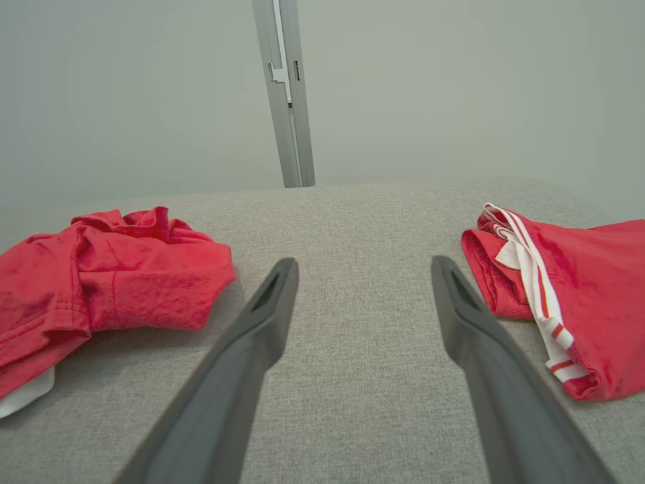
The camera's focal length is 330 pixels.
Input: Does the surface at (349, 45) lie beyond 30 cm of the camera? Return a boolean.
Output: true
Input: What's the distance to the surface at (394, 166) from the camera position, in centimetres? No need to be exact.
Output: 75 cm
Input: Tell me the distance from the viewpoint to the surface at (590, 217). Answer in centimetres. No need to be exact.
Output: 35 cm
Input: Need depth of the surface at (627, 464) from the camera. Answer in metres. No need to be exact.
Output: 0.15 m
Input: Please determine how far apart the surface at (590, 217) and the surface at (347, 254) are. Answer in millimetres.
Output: 292 mm
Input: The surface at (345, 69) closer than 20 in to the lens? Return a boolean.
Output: false
